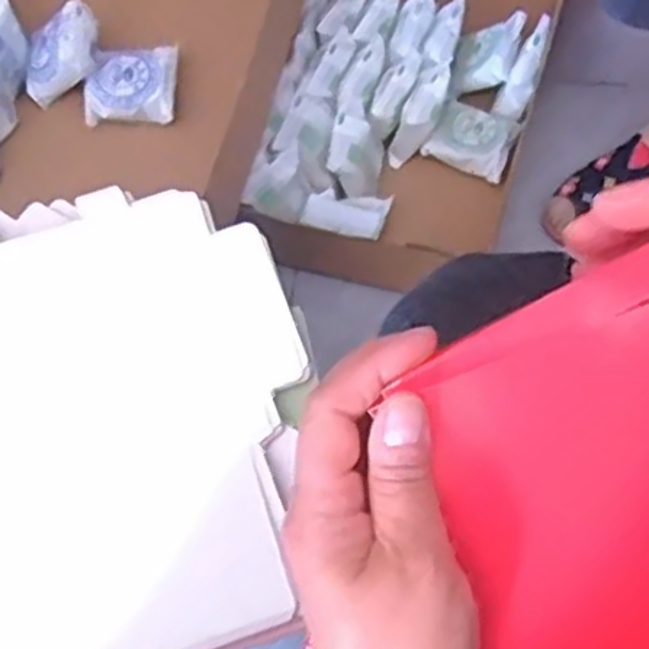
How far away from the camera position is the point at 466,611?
25.4cm

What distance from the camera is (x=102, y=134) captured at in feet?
2.90

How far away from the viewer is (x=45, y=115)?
0.90 metres

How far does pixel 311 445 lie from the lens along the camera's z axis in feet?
0.89

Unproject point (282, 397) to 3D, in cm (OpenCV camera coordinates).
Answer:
(-3.1, 5.5, 64.9)

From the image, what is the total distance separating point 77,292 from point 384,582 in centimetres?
47.0

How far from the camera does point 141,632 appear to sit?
0.57 metres

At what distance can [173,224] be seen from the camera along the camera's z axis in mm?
691

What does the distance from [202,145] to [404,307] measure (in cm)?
50.3

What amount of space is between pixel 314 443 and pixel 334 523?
2.6 cm

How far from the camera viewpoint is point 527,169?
39.89 inches

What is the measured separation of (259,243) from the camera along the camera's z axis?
69.0cm

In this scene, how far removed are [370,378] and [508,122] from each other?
0.73 meters

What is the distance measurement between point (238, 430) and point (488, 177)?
455 mm

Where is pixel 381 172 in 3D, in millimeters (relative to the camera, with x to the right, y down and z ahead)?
(64, -162, 975)

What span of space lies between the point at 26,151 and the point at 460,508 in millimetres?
722

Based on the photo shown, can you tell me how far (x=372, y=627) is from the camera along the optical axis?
24.5cm

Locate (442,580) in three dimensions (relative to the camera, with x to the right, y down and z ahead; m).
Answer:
(0.035, 0.077, 0.251)
